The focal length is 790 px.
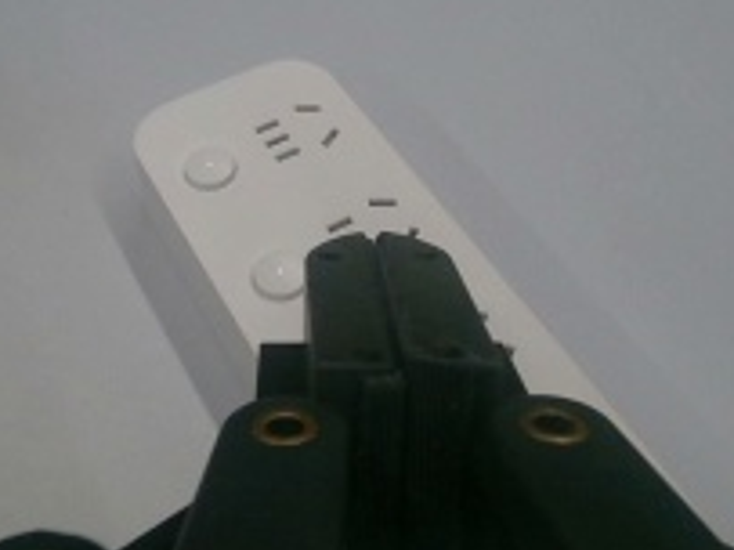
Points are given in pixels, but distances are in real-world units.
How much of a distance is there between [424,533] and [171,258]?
0.19 metres

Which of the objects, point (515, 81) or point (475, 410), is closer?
point (475, 410)

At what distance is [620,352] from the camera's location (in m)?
0.24

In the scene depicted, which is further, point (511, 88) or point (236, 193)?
point (511, 88)

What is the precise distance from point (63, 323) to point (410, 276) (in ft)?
0.56

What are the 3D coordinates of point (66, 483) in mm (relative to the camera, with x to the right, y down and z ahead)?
(-80, 56, 204)

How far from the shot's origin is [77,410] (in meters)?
0.22

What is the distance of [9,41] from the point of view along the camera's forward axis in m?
0.29

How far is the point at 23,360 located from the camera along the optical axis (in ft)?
0.73

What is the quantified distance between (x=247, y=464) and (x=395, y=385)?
0.02 m

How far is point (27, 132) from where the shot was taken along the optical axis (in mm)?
268

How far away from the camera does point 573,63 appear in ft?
1.00

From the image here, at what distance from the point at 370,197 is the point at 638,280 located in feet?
0.30

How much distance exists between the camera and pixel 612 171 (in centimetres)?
27.7

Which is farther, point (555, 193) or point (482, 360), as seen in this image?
point (555, 193)

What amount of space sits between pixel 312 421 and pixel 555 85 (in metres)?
0.25

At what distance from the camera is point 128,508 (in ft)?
0.67

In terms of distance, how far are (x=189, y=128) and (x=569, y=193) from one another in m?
0.13

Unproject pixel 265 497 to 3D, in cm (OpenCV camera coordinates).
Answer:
(-0.8, 1.7, 6.0)

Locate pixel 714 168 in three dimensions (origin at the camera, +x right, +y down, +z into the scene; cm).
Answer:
(11.7, -3.7, 28.0)

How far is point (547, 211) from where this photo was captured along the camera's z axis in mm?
265

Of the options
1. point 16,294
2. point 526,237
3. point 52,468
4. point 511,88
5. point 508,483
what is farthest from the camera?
point 511,88

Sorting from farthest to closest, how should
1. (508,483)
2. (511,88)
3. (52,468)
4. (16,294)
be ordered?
1. (511,88)
2. (16,294)
3. (52,468)
4. (508,483)
